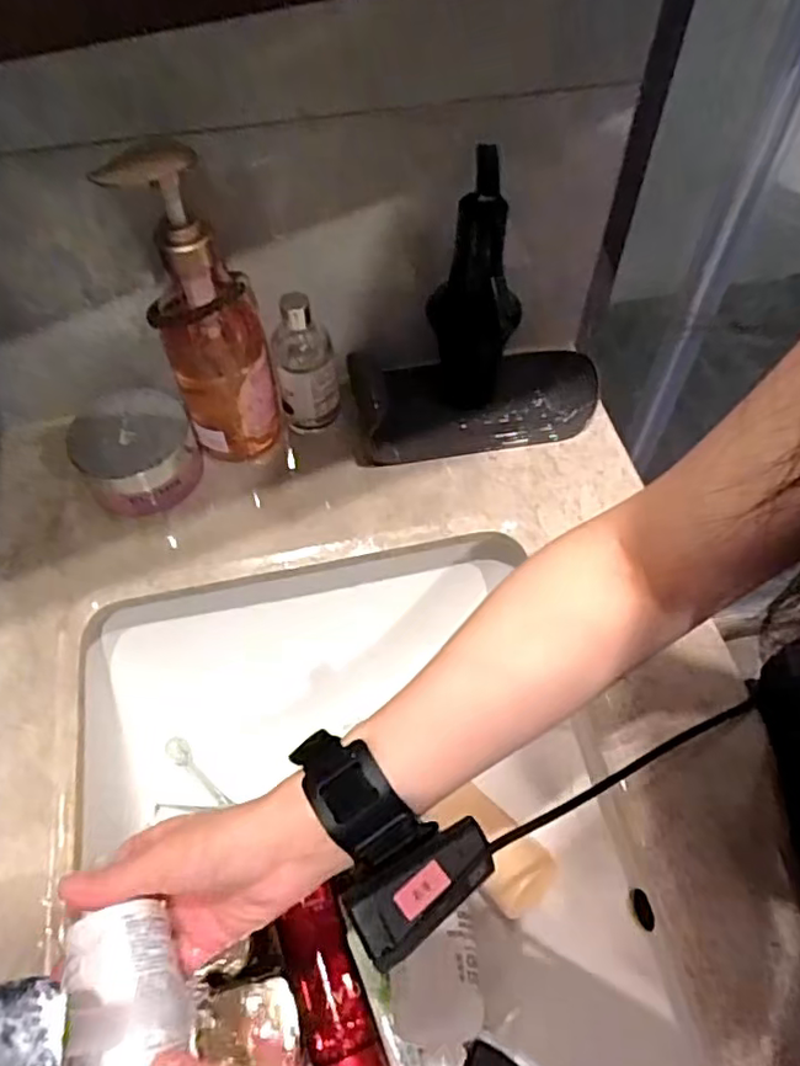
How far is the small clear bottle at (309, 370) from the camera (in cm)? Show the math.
Endpoints: (290, 292), (318, 430)
Actual span ≈ 10.4 cm
Span in pixels = √((318 − 290)² + (430 − 292)²) = 141 px
Focal length ≈ 720 px
Distance = focal length × actual span / span in pixels = 720 × 10.4 / 141 = 53.1 cm
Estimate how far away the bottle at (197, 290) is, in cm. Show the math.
Endpoints: (132, 146), (261, 459)
Actual span ≈ 22.8 cm
Span in pixels = √((261 − 132)² + (459 − 146)²) = 339 px
Distance = focal length × actual span / span in pixels = 720 × 22.8 / 339 = 48.4 cm
